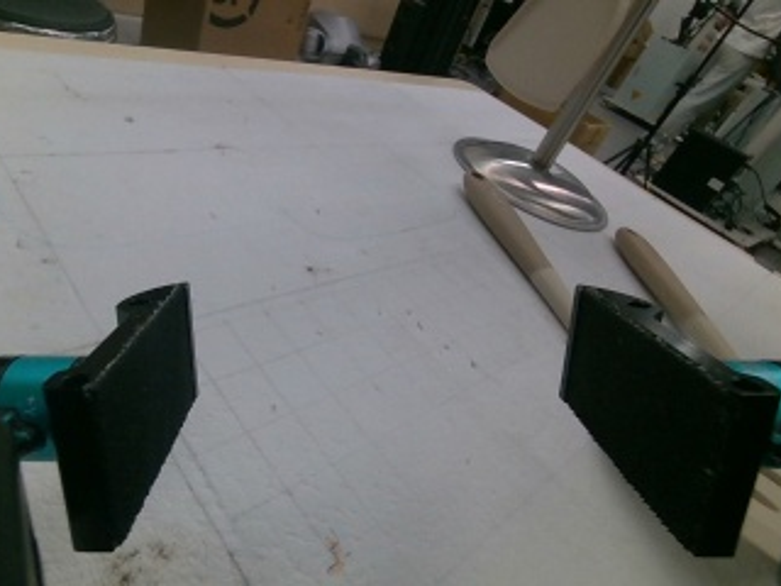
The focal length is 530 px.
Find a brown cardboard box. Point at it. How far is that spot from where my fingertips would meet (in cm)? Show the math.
Where the fingertips would meet: pixel (374, 327), depth ≈ 11.4 cm
Brown cardboard box: pixel (233, 28), depth ≈ 172.2 cm
Forward = object depth − fingertip depth = 172.2 − 11.4 = 160.8 cm
Right of the fingertips ≈ -32.5 cm
Down from the fingertips ≈ -87.1 cm
Straight-line distance = √(forward² + right² + down²) = √(160.8² + (-32.5)² + (-87.1)²) = 185.7 cm
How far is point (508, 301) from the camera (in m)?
0.302
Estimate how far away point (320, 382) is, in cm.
20.7
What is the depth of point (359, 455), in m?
0.187
